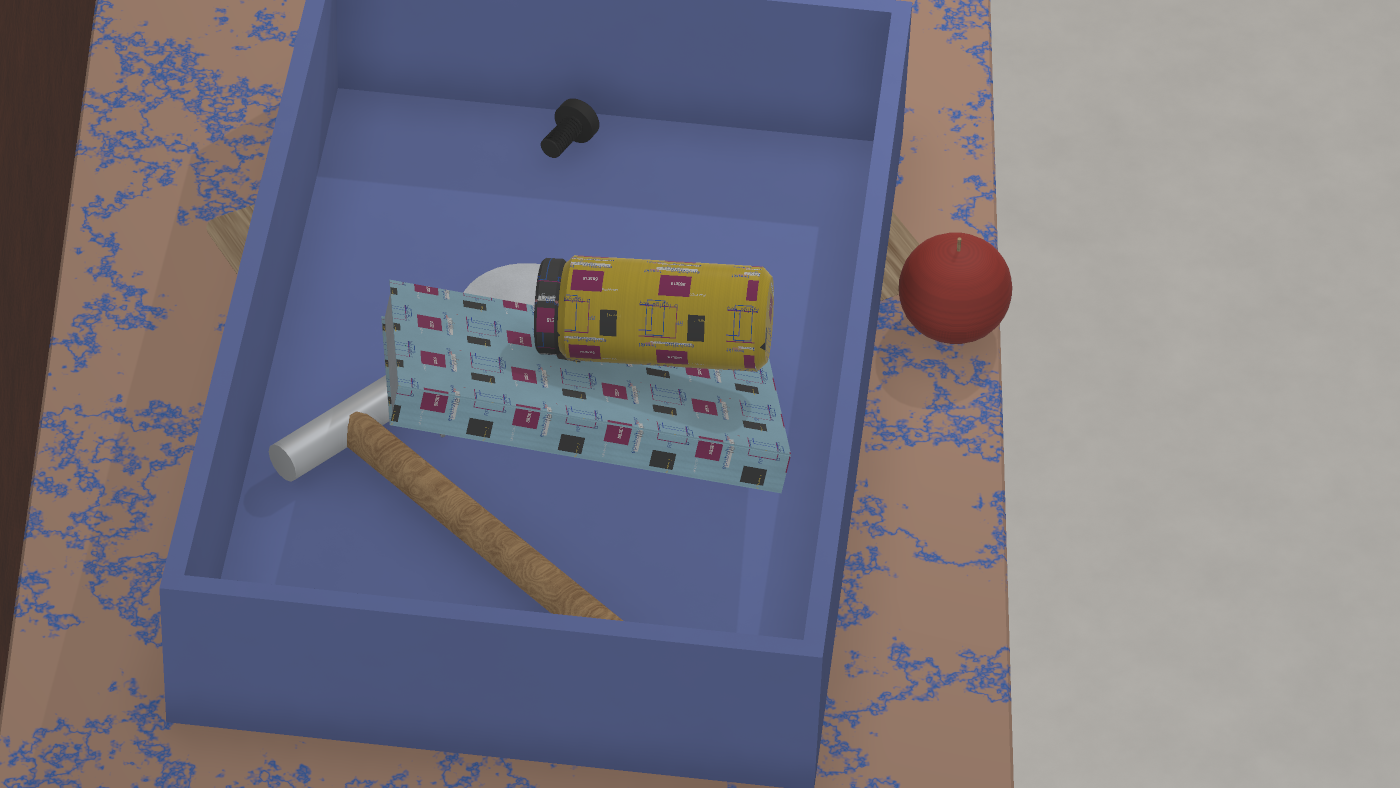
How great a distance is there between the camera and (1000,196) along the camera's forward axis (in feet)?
16.61

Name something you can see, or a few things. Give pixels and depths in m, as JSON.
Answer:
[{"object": "book", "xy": [571, 403], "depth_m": 3.668}, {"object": "hammer", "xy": [431, 495], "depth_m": 3.721}]

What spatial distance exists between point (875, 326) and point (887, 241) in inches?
3.51

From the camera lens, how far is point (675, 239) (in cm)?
393.3

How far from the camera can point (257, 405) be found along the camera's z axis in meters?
3.79

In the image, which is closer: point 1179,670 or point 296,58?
point 296,58

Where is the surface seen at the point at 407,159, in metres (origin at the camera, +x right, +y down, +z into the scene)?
(-0.198, -0.158, 3.981)

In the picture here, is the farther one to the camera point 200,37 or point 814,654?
point 200,37

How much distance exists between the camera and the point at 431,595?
3.69 m

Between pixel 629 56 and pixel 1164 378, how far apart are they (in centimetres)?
104.9

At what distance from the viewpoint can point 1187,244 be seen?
502.6 cm

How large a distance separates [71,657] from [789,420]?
498 mm

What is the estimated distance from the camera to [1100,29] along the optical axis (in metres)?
5.22

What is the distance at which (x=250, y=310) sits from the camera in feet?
12.18

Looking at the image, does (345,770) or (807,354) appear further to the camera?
(807,354)

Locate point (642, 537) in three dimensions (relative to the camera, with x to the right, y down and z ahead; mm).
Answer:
(-36, 91, 3737)

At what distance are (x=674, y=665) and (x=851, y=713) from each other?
6.27 inches

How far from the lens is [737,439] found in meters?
3.67
